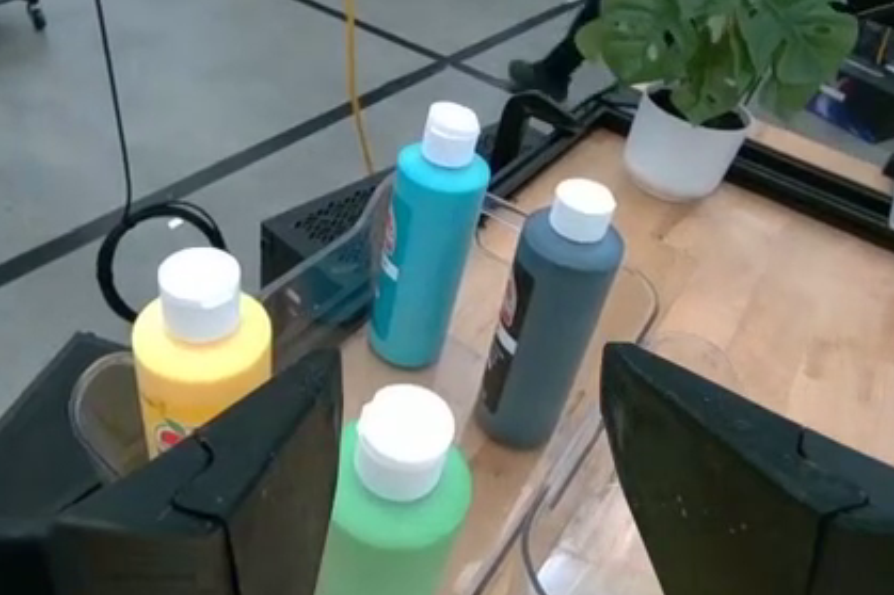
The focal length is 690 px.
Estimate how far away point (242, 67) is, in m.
2.608
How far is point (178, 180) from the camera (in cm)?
201.1
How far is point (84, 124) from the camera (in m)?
2.162
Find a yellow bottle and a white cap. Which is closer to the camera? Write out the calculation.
Yellow bottle: pixel (199, 331), depth ≈ 23.6 cm
White cap: pixel (408, 416), depth ≈ 20.0 cm
Compare the depths: 20.0 < 23.6
Answer: white cap
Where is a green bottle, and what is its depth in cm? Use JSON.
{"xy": [404, 491], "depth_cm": 20.1}
